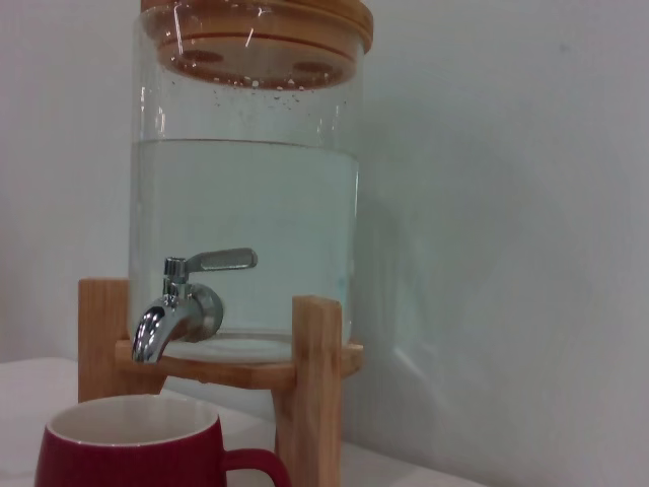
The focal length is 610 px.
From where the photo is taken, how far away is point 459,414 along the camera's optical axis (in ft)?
1.556

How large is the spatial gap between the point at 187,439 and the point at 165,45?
0.230 meters

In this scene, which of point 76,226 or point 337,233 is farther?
point 76,226

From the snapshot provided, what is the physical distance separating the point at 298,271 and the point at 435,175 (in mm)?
165

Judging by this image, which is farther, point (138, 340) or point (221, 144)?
point (221, 144)

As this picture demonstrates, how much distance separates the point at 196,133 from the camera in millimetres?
361

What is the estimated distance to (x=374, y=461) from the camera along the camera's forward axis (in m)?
0.496

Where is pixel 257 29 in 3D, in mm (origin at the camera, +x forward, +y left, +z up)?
(351, 42, 123)

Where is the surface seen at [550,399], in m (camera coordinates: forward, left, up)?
(0.433, -0.153, -0.107)

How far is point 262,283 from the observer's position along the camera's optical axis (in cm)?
36.2

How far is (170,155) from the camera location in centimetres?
36.7

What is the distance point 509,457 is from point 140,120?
1.141 feet

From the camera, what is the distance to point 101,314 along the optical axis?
0.418 meters

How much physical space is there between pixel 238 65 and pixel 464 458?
33.0cm

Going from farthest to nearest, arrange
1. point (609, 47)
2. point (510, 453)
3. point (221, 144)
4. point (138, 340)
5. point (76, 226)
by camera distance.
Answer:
point (76, 226)
point (510, 453)
point (609, 47)
point (221, 144)
point (138, 340)

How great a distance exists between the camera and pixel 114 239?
73.4 cm

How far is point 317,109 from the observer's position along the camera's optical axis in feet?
1.233

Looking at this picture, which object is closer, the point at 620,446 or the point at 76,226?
the point at 620,446

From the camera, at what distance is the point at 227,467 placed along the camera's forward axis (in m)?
0.301

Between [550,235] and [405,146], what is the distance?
5.29 inches

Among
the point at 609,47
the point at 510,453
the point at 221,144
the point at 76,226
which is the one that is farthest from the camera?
the point at 76,226

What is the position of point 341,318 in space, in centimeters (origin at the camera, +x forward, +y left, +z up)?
(34.2, -0.5, -4.0)

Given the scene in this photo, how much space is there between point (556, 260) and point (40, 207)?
2.219 ft
